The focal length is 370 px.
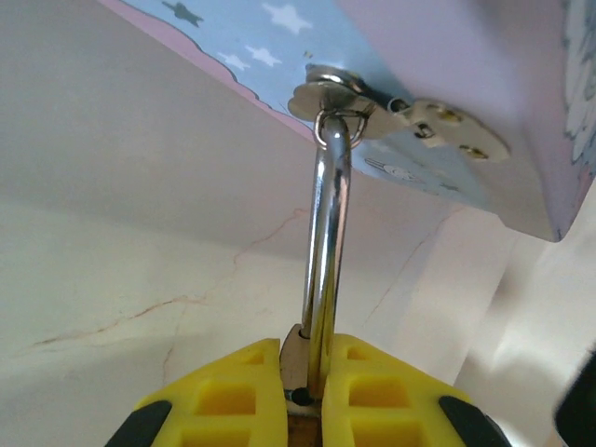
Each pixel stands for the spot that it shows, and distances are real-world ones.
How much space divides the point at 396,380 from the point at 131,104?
0.261 ft

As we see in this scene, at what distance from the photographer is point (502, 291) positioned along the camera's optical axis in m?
0.523

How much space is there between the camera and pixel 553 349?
0.477 metres

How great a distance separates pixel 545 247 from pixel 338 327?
44.4 centimetres

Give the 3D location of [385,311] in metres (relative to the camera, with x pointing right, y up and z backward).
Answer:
(0.052, -0.053, -0.221)

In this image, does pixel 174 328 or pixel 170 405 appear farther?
pixel 174 328

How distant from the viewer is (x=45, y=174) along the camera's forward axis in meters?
0.072

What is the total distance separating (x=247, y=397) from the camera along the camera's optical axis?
2.73 inches

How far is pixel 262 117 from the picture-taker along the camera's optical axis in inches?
4.18

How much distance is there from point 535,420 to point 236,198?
0.563 m

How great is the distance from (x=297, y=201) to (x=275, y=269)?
26mm

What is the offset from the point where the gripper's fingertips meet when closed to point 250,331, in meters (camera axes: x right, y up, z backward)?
(-0.019, -0.005, -0.042)

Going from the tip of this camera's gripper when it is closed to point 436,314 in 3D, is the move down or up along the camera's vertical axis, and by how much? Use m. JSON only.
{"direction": "down", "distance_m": 0.041}

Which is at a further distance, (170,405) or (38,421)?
(38,421)

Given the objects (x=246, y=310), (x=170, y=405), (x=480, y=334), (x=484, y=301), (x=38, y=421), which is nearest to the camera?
(x=170, y=405)

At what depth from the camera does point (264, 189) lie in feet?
0.382

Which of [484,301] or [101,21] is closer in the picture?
[101,21]

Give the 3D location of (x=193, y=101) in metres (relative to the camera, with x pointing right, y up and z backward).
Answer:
(-0.026, 0.030, -0.089)

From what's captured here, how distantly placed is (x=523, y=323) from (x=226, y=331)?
513 mm

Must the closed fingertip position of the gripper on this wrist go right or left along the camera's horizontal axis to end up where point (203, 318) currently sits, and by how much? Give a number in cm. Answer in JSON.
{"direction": "left", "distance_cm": 3.2}

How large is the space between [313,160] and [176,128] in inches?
2.08

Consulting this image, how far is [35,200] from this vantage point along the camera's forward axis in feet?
0.239

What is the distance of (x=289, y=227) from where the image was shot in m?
0.131

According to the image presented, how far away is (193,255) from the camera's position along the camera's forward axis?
0.105 m

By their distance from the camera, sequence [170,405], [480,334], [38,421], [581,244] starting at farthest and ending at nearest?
1. [480,334]
2. [581,244]
3. [38,421]
4. [170,405]

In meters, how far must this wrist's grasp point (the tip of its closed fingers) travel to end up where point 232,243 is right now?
0.042

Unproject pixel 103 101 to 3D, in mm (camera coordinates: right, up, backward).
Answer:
(-41, 25, -76)
